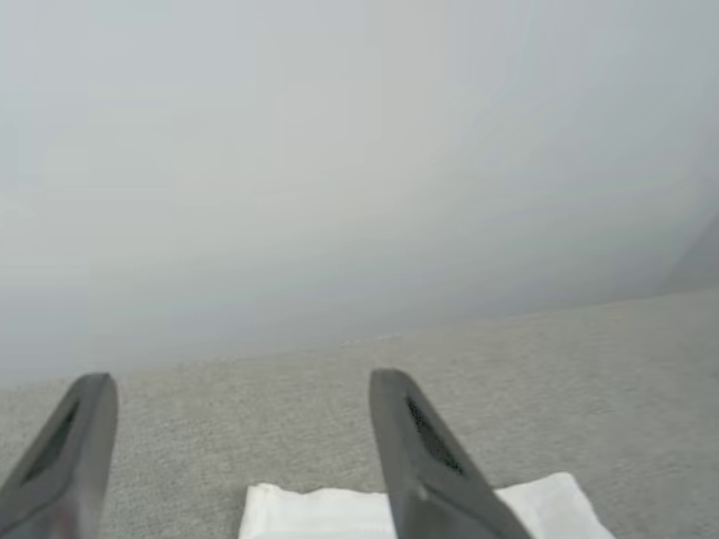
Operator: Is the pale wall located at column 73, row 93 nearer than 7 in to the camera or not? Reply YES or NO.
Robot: NO.
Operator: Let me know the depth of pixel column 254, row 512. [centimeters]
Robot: 26.6 cm.
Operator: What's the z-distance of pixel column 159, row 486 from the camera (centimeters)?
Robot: 26.7 cm.
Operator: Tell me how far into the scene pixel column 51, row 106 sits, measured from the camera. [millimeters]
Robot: 303 mm.
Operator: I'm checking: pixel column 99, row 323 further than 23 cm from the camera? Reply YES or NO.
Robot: YES.
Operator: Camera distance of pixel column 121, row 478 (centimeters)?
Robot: 26.5 cm.
